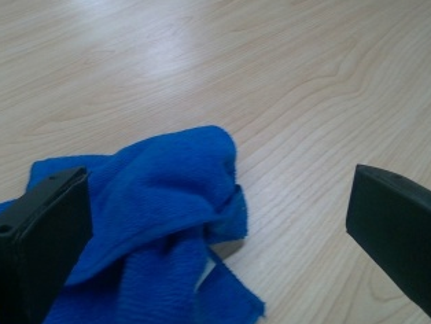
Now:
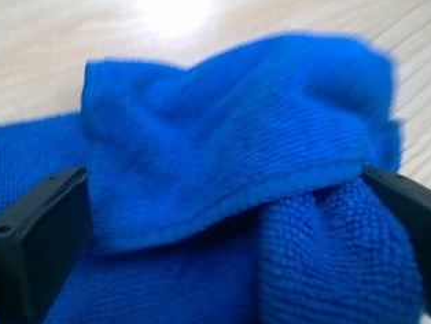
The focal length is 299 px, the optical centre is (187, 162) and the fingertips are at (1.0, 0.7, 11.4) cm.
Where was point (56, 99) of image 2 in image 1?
[19, 183]
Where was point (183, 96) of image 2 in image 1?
[93, 181]
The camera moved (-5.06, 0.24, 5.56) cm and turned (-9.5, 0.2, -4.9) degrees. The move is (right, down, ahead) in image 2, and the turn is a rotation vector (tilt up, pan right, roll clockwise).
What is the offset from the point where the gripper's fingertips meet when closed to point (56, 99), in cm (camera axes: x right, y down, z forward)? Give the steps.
Same point in image 1: (19, 183)
Lens distortion: small
With the camera's turn undone = (19, 183) rotated by (9.5, -0.2, 4.9) degrees = (18, 119)
Parallax in x = 18 - 56 = -38 px
Pixels from centre = 18 - 187 = -169 px
Depth = (focal length * move right - pixels from centre * move ahead) / parallax = (299 * (-5.06) - (-169) * 5.56) / (-38) = (-1512.94 - (-939.64)) / (-38) = -573.3 / (-38) = 15.1 cm
Right of the camera = (x - centre x) * depth / focal length = (56 - 187) * 15.1 / 299 = -6.6 cm
Down from the camera = (y - centre y) * depth / focal length = (99 - 162) * 15.1 / 299 = -3.2 cm
From the fingertips = (right, down, depth) - fingertips = (-6.6, -3.2, 15.1) - (1.0, 0.7, 11.4) = (-7.6, -3.9, 3.7) cm
Would closing now pinch that exact spot? no
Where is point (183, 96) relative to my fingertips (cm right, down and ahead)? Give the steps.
Same point in image 1: (93, 181)
Lens distortion: small
With the camera's turn undone = (93, 181) rotated by (9.5, -0.2, 4.9) degrees = (92, 123)
Parallax in x = 92 - 183 = -91 px
Pixels from centre = 92 - 187 = -95 px
Depth = (focal length * move right - pixels from centre * move ahead) / parallax = (299 * (-5.06) - (-95) * 5.56) / (-91) = (-1512.94 - (-528.2)) / (-91) = -984.74 / (-91) = 10.8 cm
Right of the camera = (x - centre x) * depth / focal length = (183 - 187) * 10.8 / 299 = -0.1 cm
Down from the camera = (y - centre y) * depth / focal length = (96 - 162) * 10.8 / 299 = -2.4 cm
From the fingertips = (right, down, depth) - fingertips = (-0.1, -2.4, 10.8) - (1.0, 0.7, 11.4) = (-1.1, -3.1, -0.6) cm
Would closing now pinch that exact spot? no
